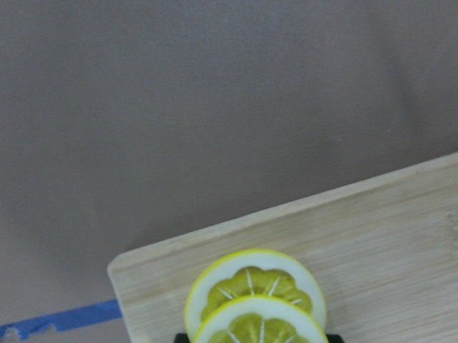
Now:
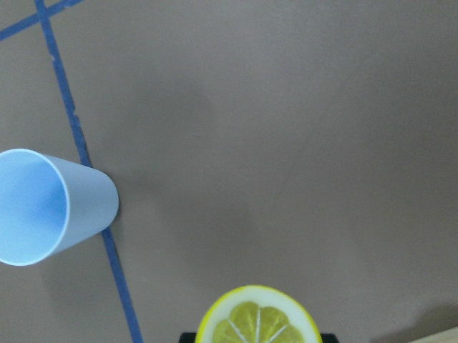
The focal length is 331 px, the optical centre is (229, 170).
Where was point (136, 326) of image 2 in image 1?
out of view
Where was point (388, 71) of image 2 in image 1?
out of view
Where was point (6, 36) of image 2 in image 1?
out of view
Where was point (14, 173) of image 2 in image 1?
out of view
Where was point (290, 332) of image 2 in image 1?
moved
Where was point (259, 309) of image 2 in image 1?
moved
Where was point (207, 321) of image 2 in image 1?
moved
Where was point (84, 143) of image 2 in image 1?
out of view
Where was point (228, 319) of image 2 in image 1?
moved
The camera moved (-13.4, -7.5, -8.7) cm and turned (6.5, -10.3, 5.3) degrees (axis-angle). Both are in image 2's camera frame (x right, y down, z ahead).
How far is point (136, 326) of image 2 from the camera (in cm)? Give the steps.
Same point in image 1: out of view, so can't triangulate
Depth by eye ≈ 28.5 cm
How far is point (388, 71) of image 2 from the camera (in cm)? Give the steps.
Same point in image 1: out of view, so can't triangulate
Depth by eye ≈ 25.8 cm
